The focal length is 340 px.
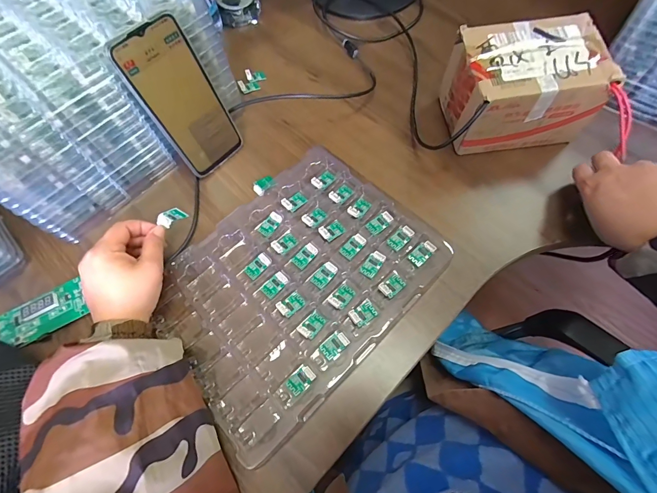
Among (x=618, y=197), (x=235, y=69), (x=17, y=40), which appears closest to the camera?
(x=618, y=197)

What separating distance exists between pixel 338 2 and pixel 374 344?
0.54 meters

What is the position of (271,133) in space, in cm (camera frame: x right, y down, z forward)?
(-7.6, -15.1, 46.0)

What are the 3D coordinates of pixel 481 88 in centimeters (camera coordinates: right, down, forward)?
(15.5, -16.0, 34.9)

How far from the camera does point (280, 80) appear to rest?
0.50 metres

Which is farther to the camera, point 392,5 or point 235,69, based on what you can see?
point 392,5

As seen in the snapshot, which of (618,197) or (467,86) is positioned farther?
(467,86)

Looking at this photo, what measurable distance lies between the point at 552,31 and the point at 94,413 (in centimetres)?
55.5

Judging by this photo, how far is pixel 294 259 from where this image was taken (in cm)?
38.1

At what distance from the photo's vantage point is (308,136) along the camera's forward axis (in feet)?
1.49

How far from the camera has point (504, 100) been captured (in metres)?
0.34

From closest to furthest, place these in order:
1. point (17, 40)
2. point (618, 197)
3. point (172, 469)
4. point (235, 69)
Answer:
point (172, 469), point (618, 197), point (17, 40), point (235, 69)

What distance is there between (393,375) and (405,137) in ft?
0.96

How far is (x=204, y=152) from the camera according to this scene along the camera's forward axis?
414mm

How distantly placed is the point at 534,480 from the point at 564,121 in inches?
14.39

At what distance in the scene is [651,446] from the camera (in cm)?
15.3

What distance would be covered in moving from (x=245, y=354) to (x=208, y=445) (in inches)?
3.29

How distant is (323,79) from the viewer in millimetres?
498

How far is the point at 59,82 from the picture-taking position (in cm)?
31.8

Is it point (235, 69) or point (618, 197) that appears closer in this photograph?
point (618, 197)

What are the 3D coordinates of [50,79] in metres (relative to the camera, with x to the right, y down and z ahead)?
(-0.253, -0.152, 0.313)

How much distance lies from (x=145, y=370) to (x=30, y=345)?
0.17 m

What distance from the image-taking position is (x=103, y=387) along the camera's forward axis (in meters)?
0.26
